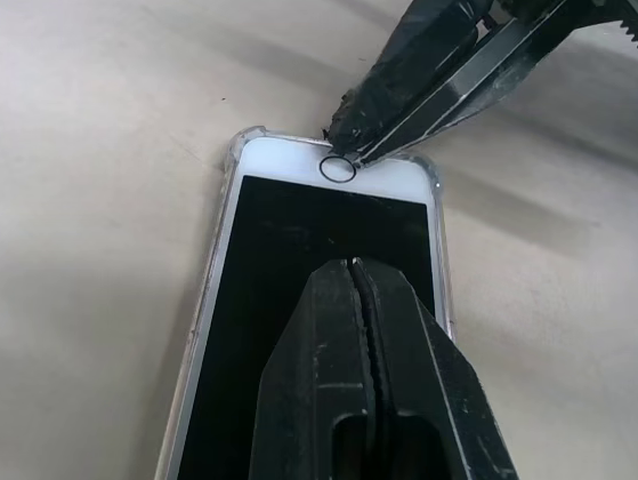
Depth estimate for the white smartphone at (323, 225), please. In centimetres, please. 11.7
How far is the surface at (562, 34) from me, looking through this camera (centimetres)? 12.4
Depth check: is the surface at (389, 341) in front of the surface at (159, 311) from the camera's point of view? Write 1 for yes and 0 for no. 1
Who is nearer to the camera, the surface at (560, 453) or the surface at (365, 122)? surface at (560, 453)
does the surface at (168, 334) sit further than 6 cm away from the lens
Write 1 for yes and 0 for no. 1
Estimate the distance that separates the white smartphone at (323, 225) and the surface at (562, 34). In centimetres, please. 8.4
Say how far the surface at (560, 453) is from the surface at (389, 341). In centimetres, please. 6.8
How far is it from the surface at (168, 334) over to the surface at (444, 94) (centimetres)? 9.2
